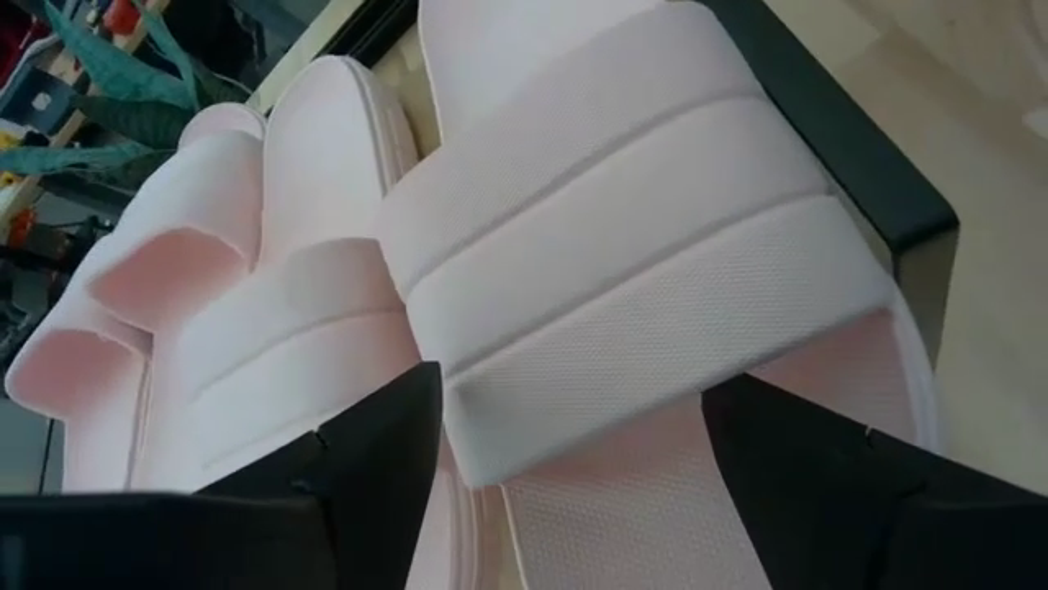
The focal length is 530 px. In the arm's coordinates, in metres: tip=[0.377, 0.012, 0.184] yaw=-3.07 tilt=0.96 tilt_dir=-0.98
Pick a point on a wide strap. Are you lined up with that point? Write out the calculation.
Wide strap: at (637, 295)
Where the gripper would land, going straight down: (576, 392)
Error right in the picture ≈ 0.019 m
Error up in the picture ≈ 0.015 m
Picture right, in the arm's axes = (cos(yaw), sin(yaw)) = (cos(-3.07), sin(-3.07)) = (-0.997, -0.072)
Picture up, in the arm's axes = (-sin(yaw), cos(yaw)) = (0.072, -0.997)
Move = error right × picture right + error up × picture up = 0.019 × (-0.997, -0.072) + 0.015 × (0.072, -0.997) = (-0.018, -0.016) m
New position = tip + move = (0.377, 0.012) + (-0.018, -0.016) = (0.359, -0.004) m
Distance to move = √((-0.018)² + (-0.016)²) = 0.024 m
Lined up (within 0.02 m)? 0.024 ≥ 0.02, so no
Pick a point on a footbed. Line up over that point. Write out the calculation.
Footbed: at (623, 490)
Where the gripper would land, going straight down: (576, 392)
Error right in the picture ≈ -0.003 m
Error up in the picture ≈ -0.017 m
Picture right, in the arm's axes = (cos(yaw), sin(yaw)) = (cos(-3.07), sin(-3.07)) = (-0.997, -0.072)
Picture up, in the arm's axes = (-sin(yaw), cos(yaw)) = (0.072, -0.997)
Move = error right × picture right + error up × picture up = -0.003 × (-0.997, -0.072) + (-0.017) × (0.072, -0.997) = (0.002, 0.017) m
New position = tip + move = (0.377, 0.012) + (0.002, 0.017) = (0.379, 0.029) m
Distance to move = √(0.002² + 0.017²) = 0.017 m
Lined up already (within 0.02 m)? 0.017 < 0.02, so yes
